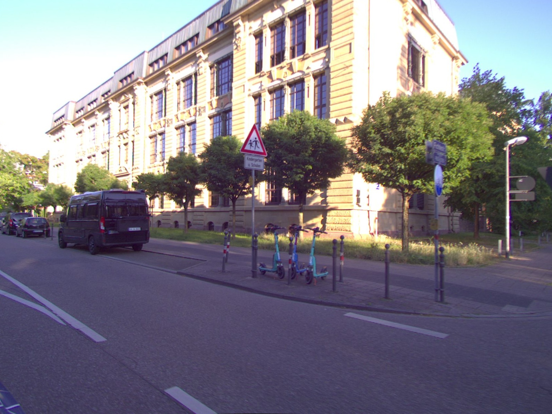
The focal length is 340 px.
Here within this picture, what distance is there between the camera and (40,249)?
56.9 feet

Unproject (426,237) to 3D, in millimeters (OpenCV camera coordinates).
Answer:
(11682, 2310, 27537)

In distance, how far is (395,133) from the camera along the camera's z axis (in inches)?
452

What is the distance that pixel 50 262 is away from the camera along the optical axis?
1178cm

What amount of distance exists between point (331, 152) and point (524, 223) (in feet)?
96.6

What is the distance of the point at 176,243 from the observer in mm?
20682

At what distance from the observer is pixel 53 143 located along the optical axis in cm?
6134

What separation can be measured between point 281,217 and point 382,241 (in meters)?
6.95

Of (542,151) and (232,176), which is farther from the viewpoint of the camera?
(542,151)

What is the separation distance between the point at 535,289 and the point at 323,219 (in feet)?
40.6

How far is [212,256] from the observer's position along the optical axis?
14122mm

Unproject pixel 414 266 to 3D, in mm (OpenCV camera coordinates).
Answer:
(4489, 1864, 11455)

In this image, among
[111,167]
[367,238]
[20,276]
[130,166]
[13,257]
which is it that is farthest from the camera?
[111,167]

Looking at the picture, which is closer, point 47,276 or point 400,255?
point 47,276

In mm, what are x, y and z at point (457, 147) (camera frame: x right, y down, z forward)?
(5985, -1908, 11730)

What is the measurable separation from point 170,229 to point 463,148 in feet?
91.8

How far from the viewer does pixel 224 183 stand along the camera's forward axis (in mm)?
17588

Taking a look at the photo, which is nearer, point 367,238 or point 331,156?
point 331,156

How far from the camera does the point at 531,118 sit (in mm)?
22311

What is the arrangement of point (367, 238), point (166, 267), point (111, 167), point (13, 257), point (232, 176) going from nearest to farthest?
point (166, 267), point (13, 257), point (232, 176), point (367, 238), point (111, 167)

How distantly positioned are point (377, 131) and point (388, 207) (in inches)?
494

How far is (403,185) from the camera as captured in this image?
12080mm

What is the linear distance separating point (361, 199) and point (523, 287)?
37.3 feet
